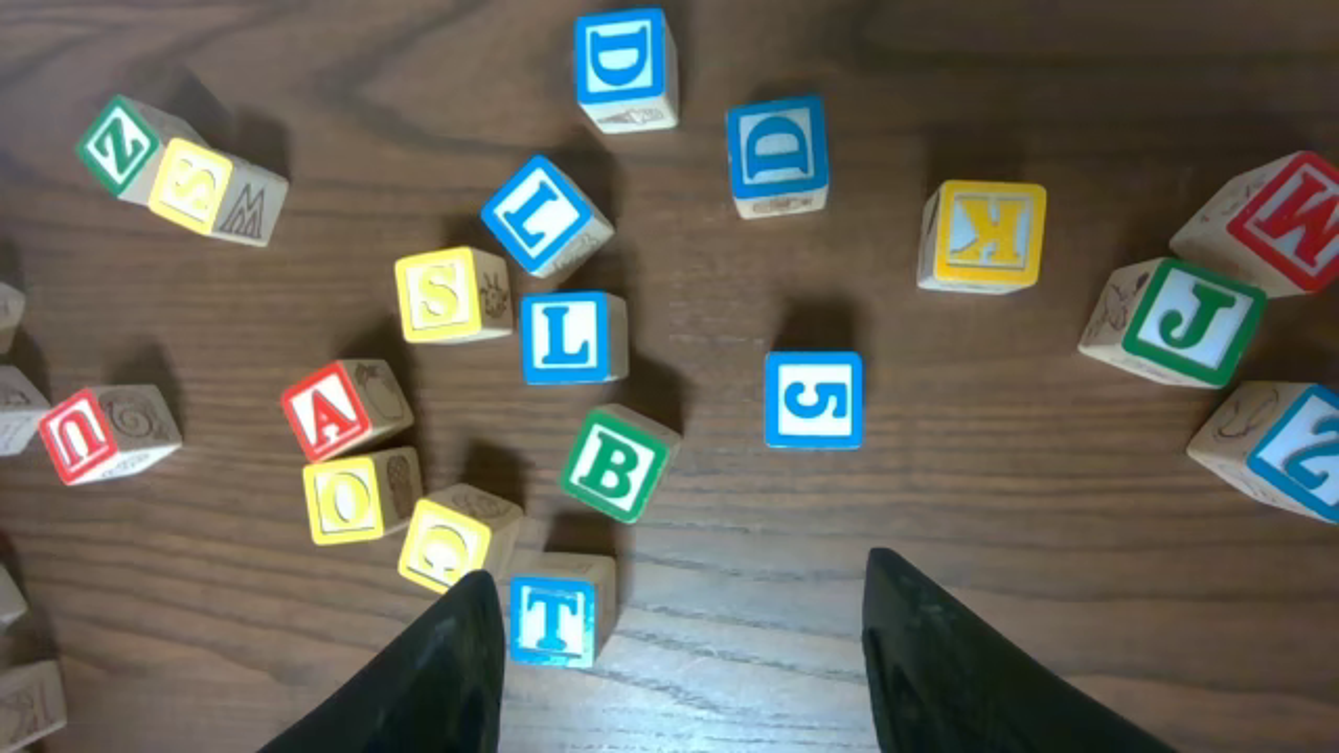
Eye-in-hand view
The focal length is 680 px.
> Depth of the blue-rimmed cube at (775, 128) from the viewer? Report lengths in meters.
0.214 m.
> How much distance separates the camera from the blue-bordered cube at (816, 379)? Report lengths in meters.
0.213 m.
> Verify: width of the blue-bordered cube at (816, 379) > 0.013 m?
Yes.
